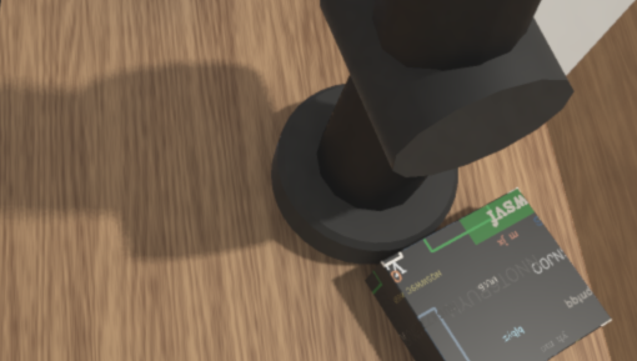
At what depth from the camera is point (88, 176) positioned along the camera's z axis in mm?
541

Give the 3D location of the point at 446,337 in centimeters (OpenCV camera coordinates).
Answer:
(7.4, 9.2, 50.4)

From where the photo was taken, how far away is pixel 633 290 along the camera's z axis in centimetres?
110.6

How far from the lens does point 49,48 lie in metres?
0.57

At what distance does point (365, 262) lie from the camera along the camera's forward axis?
54.9cm

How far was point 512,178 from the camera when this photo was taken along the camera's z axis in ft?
1.98

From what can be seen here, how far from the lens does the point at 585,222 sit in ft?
3.96

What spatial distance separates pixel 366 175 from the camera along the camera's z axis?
493 mm

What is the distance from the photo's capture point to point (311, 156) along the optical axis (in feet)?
1.77

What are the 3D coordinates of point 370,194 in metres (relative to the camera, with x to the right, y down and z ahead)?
(0.031, 0.008, 0.511)

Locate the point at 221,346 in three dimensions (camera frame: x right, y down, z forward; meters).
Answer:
(-0.059, 0.102, 0.515)

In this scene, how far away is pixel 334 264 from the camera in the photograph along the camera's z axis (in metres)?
0.55
